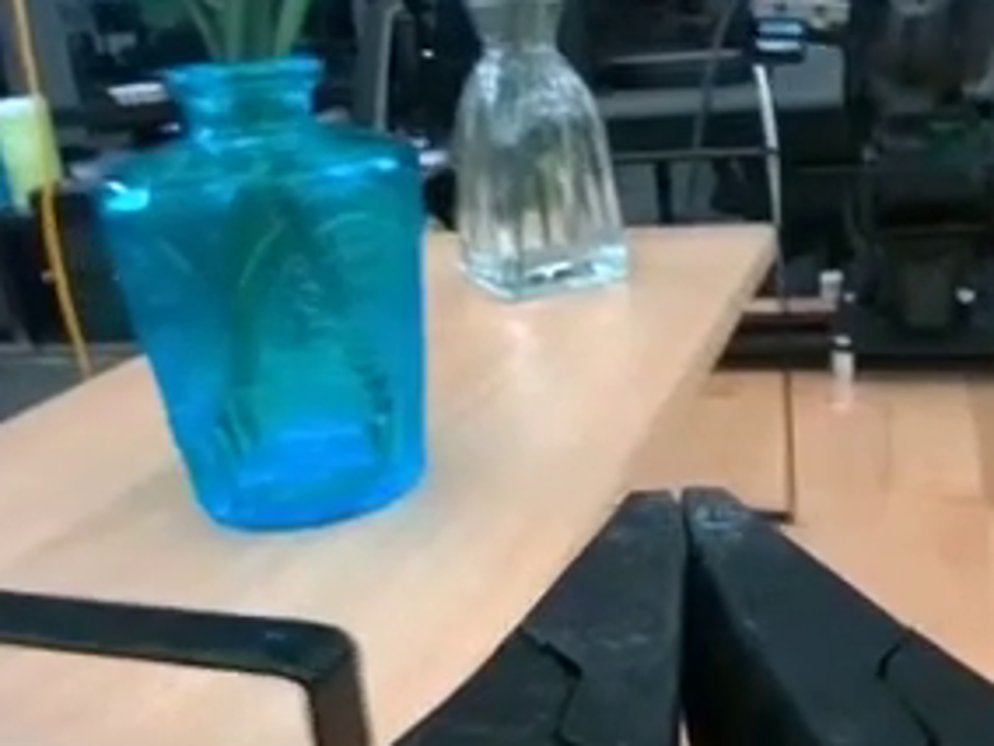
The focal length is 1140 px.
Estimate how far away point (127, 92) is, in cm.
373.2
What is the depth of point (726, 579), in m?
0.087
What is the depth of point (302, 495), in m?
0.254
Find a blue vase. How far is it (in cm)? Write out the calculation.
Pixel: (260, 215)
Edges: (248, 64), (287, 525)
Span in the image = sqrt((287 - 248)^2 + (525 - 64)^2) = 463 px
Actual span ≈ 10.0 cm
Distance = focal length * actual span / span in the image = 1140 * 10.0 / 463 = 24.6 cm
